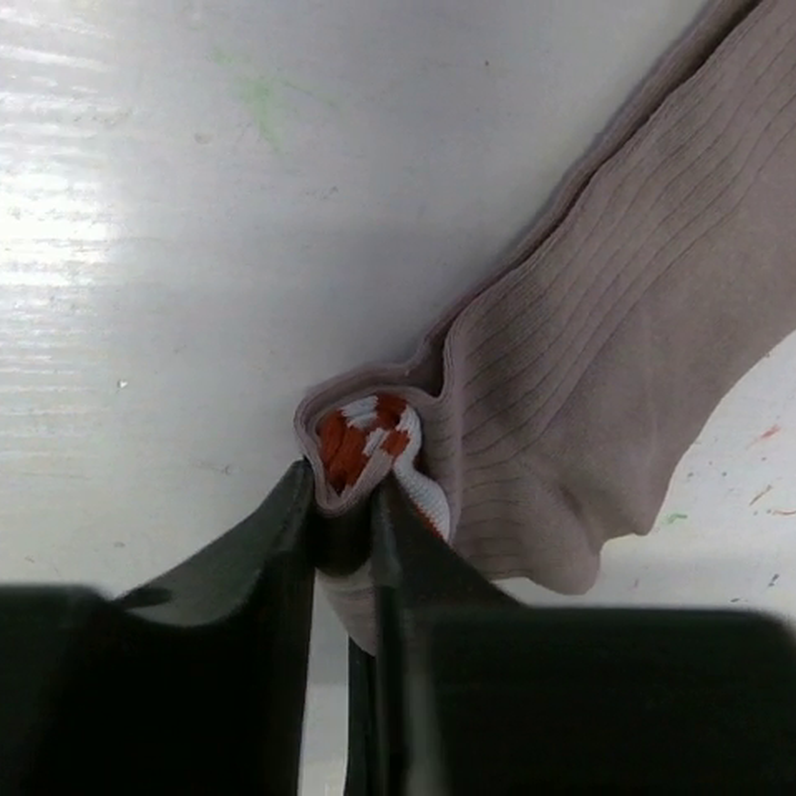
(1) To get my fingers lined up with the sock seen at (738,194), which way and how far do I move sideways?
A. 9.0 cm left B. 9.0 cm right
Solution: B
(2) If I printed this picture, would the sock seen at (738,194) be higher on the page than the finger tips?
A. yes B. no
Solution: A
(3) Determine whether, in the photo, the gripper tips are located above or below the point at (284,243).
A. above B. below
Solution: B
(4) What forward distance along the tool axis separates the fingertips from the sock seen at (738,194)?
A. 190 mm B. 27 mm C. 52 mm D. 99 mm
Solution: C
